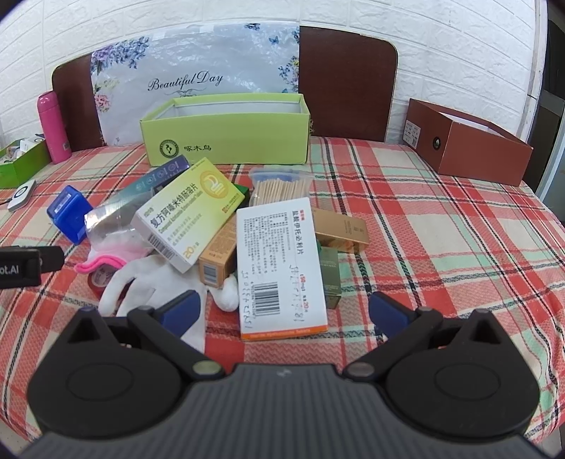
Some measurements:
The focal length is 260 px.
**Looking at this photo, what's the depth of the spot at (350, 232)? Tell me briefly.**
The spot at (350, 232) sits about 263 mm away.

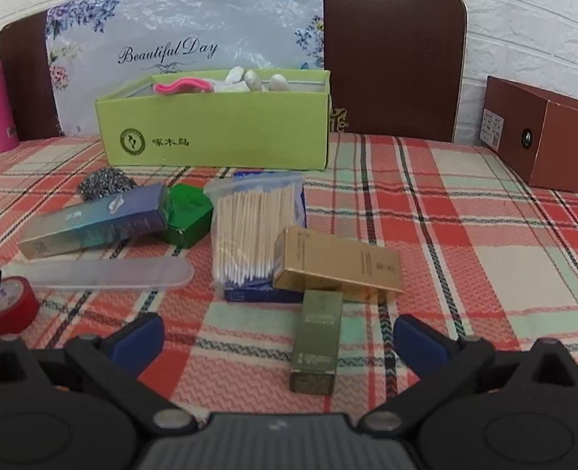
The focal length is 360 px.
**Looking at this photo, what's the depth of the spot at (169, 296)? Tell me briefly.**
The spot at (169, 296) sits about 233 mm away.

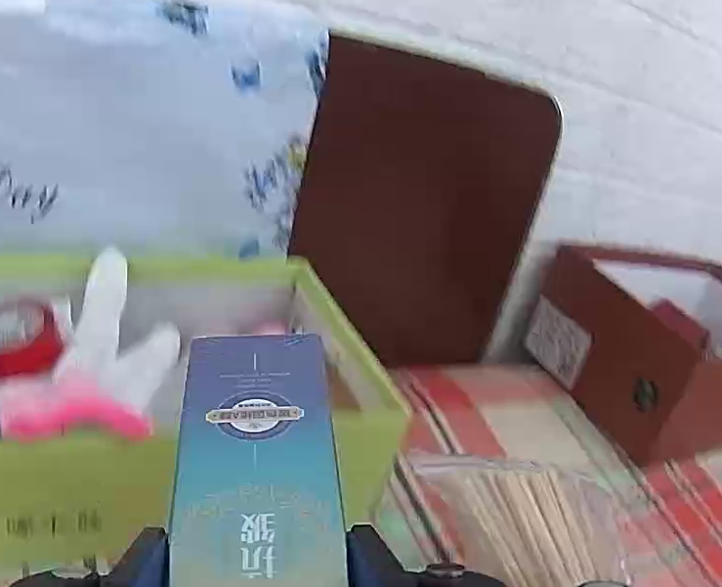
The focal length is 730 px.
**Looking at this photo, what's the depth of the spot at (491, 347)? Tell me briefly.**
The spot at (491, 347) sits about 662 mm away.

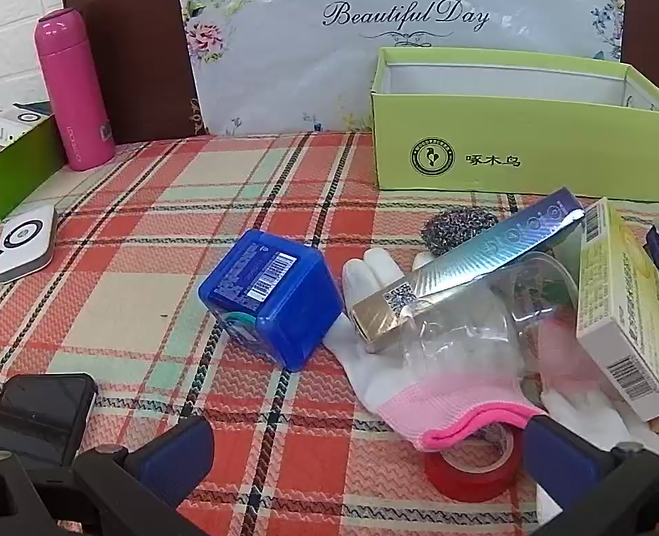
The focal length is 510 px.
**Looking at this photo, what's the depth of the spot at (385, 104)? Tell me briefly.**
The spot at (385, 104) sits about 386 mm away.

